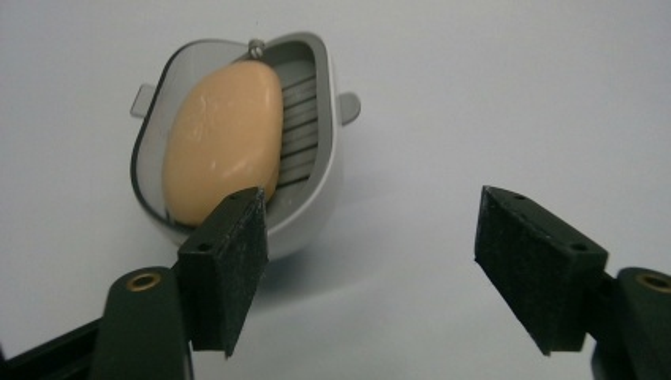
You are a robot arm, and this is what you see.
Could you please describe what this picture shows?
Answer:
A gripper's two dark jaws are open above a pale surface, with a bar of soap in a grey container near the left jaw.
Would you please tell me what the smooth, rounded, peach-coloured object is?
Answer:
A bar of soap
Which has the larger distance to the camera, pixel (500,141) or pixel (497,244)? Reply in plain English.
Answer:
pixel (500,141)
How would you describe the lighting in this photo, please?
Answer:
Rather dim, with soft shadows
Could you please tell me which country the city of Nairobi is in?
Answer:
Nairobi is in Kenya.
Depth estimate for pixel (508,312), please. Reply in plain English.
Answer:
Roughly 16.0 centimeters from the viewpoint.
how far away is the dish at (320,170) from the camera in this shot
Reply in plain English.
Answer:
Around 14.3 centimeters.
